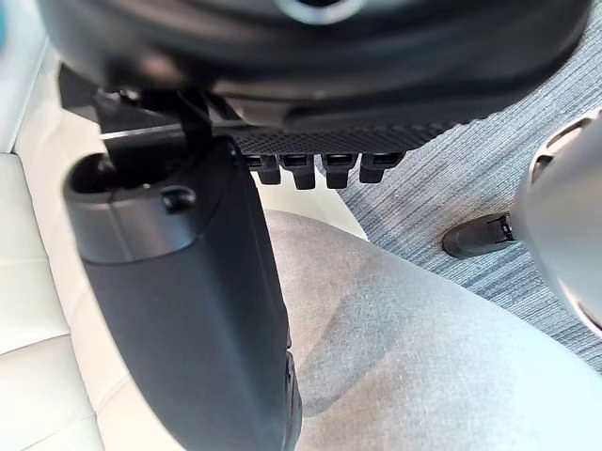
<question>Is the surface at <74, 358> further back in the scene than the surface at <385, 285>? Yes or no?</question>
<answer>Yes</answer>
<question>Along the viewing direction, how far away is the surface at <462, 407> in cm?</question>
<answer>Roughly 12.0 cm</answer>
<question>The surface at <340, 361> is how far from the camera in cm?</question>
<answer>Roughly 13.7 cm</answer>
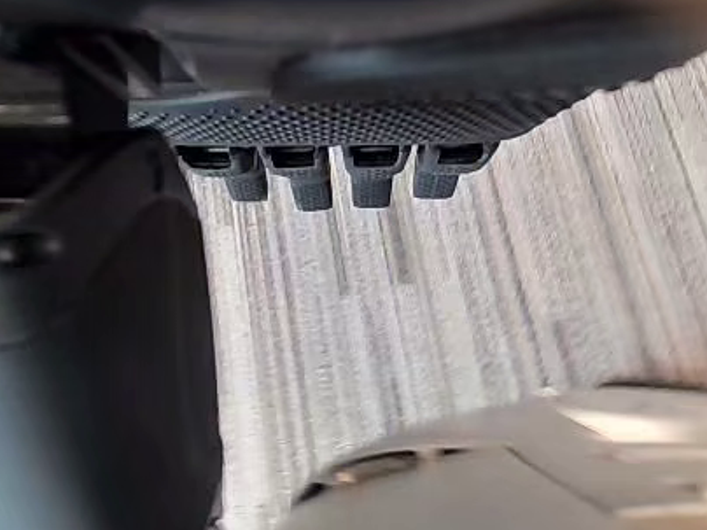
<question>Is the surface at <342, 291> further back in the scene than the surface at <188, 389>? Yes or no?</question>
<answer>Yes</answer>
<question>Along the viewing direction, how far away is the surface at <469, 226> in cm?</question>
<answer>Roughly 61.1 cm</answer>
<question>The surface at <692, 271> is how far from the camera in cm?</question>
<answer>Roughly 56.8 cm</answer>
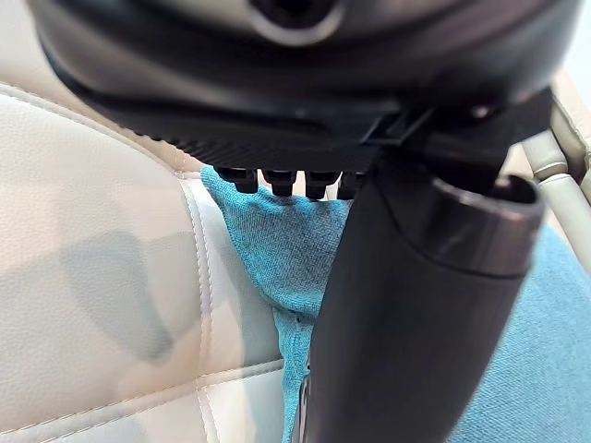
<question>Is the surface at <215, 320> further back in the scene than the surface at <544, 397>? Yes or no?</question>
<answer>Yes</answer>
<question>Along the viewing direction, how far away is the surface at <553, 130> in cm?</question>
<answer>Roughly 46.0 cm</answer>
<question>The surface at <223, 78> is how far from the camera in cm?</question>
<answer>Roughly 4.5 cm</answer>
